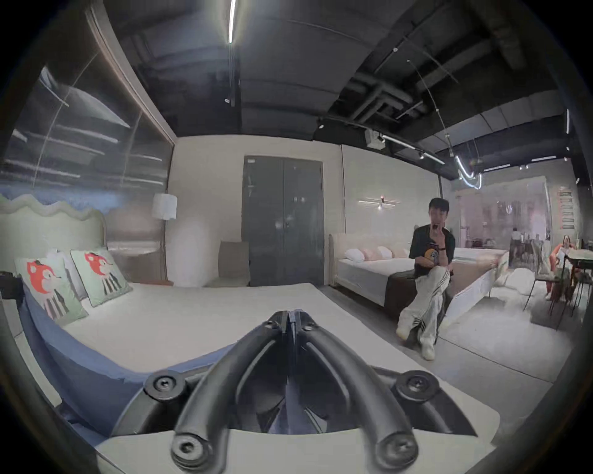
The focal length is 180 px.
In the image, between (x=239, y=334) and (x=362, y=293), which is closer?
(x=239, y=334)

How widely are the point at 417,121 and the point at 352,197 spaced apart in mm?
2464

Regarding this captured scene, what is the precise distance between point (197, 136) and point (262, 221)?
2.07 metres

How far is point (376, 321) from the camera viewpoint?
5.344ft

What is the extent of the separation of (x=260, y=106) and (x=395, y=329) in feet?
10.67

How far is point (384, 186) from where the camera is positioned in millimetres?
3459

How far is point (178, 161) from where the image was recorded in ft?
8.15

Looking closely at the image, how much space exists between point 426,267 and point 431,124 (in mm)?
3201

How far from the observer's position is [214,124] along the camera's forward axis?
262.2 centimetres

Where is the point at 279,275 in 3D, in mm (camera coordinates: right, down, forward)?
(-293, 635, 2939)

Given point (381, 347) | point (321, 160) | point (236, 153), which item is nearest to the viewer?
point (381, 347)

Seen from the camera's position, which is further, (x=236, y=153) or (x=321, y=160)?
(x=321, y=160)

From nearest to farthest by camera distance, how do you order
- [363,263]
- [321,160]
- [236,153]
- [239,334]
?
[239,334]
[363,263]
[236,153]
[321,160]

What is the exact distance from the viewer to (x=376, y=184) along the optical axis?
3403mm

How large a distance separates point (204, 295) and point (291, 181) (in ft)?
8.04

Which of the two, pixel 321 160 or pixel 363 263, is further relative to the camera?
pixel 321 160

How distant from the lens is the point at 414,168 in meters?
3.77

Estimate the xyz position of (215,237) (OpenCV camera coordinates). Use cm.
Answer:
(-132.4, -1.3, 266.0)

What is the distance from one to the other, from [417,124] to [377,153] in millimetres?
1234

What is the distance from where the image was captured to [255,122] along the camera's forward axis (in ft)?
8.08

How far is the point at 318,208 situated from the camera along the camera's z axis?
3.10m

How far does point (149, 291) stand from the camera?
37.38 inches

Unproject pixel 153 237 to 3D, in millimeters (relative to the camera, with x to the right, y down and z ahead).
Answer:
(-2116, -7, 2033)
